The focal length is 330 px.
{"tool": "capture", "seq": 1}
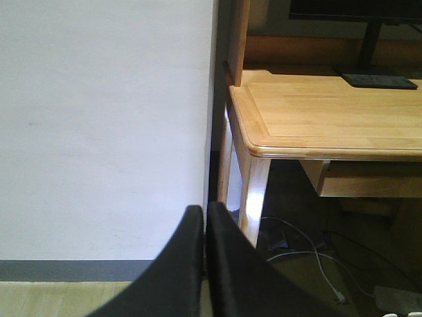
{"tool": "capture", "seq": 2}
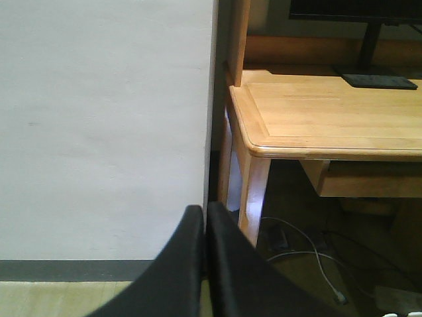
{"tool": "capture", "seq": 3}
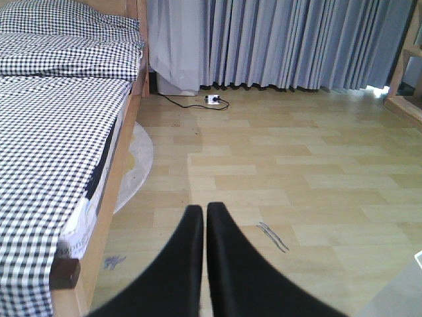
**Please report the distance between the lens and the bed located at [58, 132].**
roughly 102.8 cm

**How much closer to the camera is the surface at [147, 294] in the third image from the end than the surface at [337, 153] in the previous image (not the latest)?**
46.4 cm

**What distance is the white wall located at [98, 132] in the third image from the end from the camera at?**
roughly 85.7 cm

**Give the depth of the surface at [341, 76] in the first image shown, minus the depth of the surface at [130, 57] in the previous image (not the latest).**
15.0 cm

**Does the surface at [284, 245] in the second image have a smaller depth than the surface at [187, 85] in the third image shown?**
yes

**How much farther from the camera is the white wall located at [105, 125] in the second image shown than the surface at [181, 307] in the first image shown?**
78.4 cm

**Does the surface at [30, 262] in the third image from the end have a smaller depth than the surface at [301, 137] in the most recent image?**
yes

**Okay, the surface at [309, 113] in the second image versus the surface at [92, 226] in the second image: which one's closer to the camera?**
the surface at [309, 113] in the second image

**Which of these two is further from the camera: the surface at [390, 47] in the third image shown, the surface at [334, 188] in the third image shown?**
the surface at [390, 47] in the third image shown

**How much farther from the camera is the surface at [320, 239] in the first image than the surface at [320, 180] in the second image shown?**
72.3 cm

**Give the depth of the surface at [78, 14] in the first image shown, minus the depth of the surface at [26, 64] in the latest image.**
-63.0 cm

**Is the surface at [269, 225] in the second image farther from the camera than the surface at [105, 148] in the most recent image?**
yes

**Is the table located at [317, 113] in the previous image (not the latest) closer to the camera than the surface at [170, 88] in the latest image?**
yes

